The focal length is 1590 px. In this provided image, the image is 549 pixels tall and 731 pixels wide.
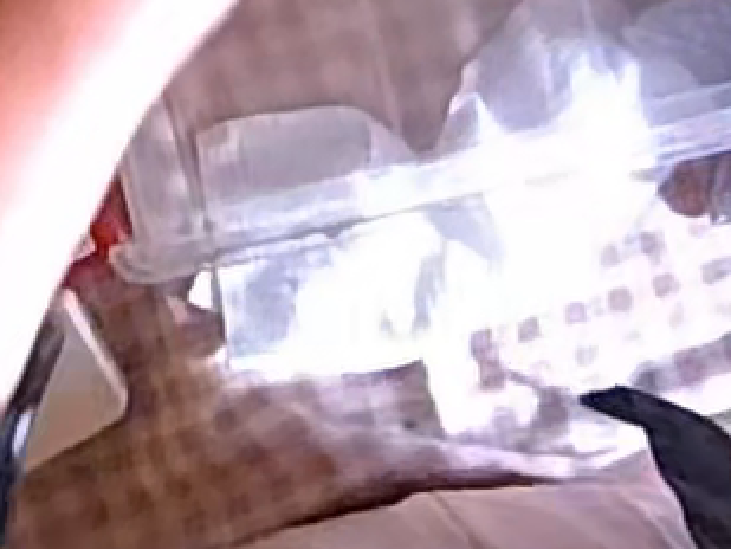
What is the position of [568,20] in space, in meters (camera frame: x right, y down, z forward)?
(0.065, -0.081, 0.509)

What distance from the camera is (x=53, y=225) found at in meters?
0.328

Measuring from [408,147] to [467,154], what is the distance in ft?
0.064

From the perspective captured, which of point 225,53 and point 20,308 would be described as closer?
point 20,308

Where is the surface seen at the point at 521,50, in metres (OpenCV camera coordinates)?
(0.050, -0.072, 0.509)

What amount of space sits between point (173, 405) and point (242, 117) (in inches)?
3.80

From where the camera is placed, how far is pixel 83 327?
0.510 metres

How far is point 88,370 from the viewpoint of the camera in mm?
511

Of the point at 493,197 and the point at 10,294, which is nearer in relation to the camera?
the point at 10,294

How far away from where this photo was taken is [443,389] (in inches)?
20.92

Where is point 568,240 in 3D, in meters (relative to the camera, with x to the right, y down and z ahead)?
(0.066, -0.011, 0.518)

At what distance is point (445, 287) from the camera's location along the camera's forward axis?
512 mm

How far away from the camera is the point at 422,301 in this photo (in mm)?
509

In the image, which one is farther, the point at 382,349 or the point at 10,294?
the point at 382,349

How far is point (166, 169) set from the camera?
0.503 meters

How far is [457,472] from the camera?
1.707 feet

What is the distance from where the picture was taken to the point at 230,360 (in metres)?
0.505

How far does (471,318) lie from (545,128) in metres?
0.069

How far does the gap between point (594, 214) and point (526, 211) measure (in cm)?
2.3

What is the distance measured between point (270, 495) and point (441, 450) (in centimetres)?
5.7

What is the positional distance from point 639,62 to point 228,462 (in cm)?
18.5
